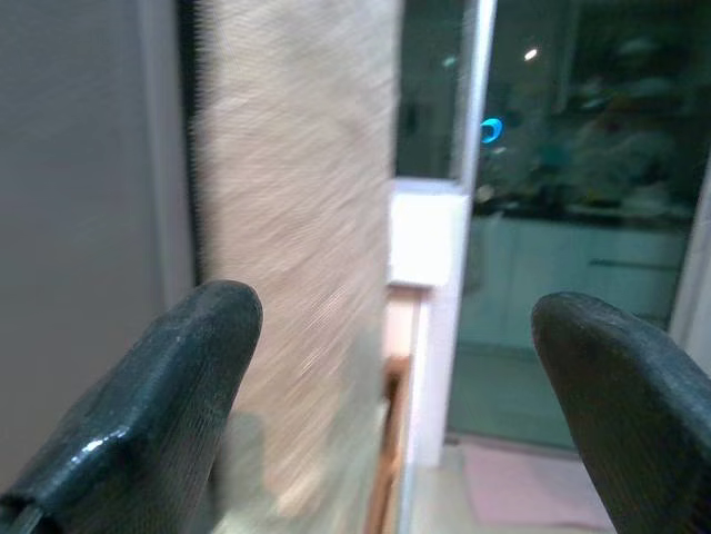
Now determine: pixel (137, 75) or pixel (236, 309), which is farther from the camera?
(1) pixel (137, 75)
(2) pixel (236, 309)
1
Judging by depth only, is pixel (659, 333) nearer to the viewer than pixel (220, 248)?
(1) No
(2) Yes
2
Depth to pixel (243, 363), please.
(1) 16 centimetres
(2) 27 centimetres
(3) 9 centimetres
3
